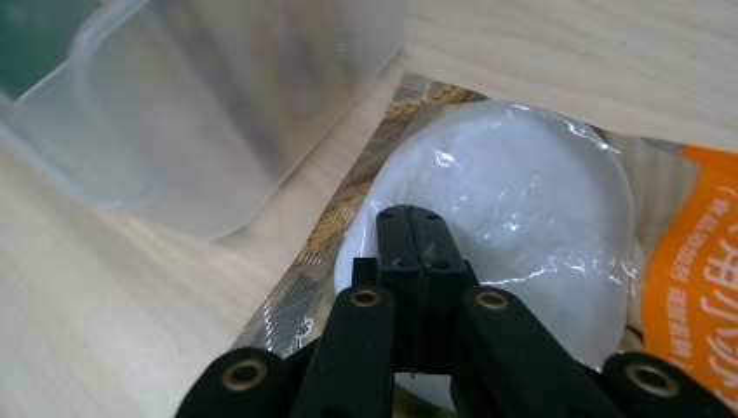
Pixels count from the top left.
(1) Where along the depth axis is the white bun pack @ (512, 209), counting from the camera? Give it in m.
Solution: Estimated at 0.107 m.
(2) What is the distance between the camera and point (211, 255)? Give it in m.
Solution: It's 0.141 m away.
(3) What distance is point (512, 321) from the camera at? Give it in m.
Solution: I'd estimate 0.062 m.
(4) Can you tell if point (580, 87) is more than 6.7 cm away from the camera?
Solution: yes
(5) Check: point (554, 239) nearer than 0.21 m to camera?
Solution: yes
